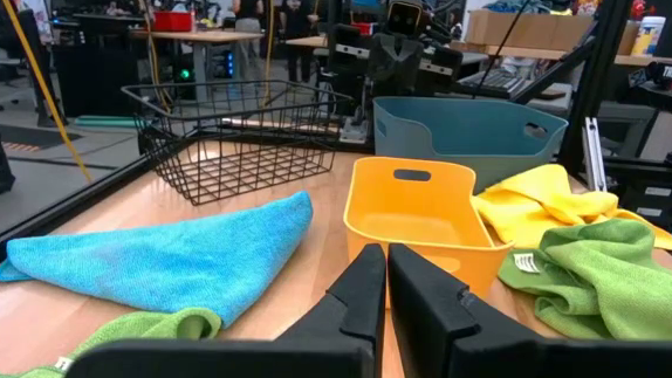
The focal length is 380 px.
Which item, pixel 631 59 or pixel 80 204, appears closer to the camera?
pixel 80 204

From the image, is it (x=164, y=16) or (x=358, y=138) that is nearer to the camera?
(x=358, y=138)

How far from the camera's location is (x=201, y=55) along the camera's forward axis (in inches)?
189.90

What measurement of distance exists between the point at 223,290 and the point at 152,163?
0.375 meters

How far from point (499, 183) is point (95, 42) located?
14.996ft

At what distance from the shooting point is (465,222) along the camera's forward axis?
43.5 centimetres

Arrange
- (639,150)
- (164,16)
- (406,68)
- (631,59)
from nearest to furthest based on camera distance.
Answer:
(406,68)
(631,59)
(639,150)
(164,16)

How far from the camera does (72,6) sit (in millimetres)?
3905

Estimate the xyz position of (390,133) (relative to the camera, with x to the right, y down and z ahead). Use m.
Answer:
(0.078, -0.078, 0.542)

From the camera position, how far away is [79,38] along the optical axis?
392.6 cm

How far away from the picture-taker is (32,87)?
14.137 ft

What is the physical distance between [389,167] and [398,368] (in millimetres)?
252

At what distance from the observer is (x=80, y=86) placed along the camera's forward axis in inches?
159.82

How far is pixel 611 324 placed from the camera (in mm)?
288

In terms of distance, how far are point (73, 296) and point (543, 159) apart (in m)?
0.594

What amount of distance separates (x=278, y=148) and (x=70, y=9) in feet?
14.371

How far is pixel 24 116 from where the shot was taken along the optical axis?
4028 mm

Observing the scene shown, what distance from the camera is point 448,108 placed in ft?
2.206

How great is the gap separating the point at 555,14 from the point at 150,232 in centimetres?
242.2

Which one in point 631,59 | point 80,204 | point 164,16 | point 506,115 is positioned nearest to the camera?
point 80,204

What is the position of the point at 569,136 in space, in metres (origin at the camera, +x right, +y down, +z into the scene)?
(0.441, -0.100, 0.697)

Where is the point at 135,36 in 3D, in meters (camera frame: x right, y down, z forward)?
(-2.122, -1.611, 4.123)

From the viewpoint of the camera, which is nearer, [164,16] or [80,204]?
[80,204]
